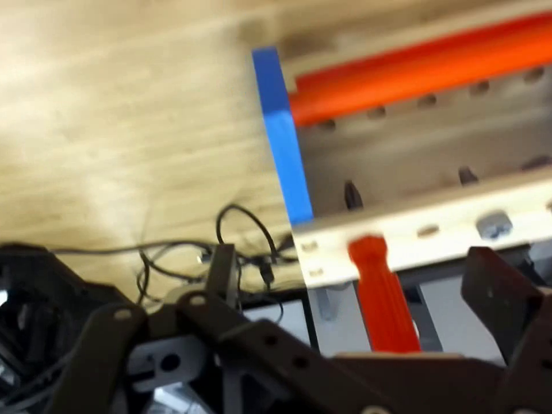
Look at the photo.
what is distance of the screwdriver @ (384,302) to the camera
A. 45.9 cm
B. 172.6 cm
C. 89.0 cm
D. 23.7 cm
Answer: D. 23.7 cm
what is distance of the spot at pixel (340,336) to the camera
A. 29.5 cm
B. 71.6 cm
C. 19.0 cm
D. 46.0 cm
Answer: B. 71.6 cm
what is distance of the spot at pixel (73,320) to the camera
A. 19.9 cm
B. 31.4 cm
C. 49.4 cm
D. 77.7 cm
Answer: C. 49.4 cm
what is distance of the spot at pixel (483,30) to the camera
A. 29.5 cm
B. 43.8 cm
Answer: A. 29.5 cm
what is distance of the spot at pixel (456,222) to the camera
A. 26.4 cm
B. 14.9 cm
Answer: A. 26.4 cm
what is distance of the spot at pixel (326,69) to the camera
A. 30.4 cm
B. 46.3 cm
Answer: A. 30.4 cm
